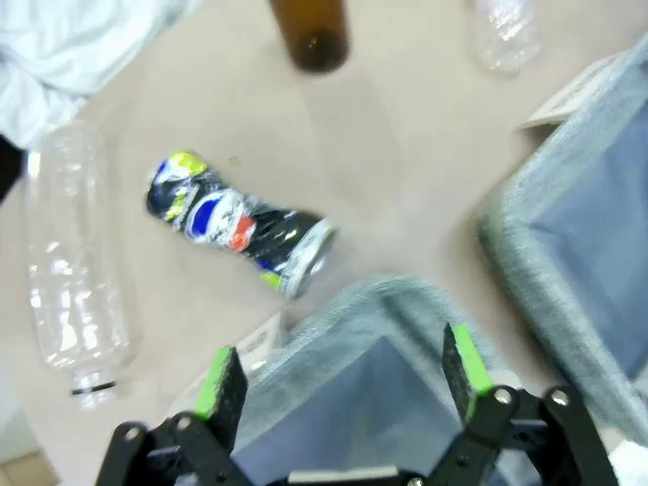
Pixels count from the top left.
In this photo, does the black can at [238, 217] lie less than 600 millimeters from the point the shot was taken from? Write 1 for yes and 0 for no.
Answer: 1
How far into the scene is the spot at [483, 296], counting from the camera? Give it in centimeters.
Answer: about 24.8 centimeters
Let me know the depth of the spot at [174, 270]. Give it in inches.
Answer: about 11.0 inches
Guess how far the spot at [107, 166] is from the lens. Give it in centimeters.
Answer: about 30.2 centimeters
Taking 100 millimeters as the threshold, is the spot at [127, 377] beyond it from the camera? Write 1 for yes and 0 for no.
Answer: 1
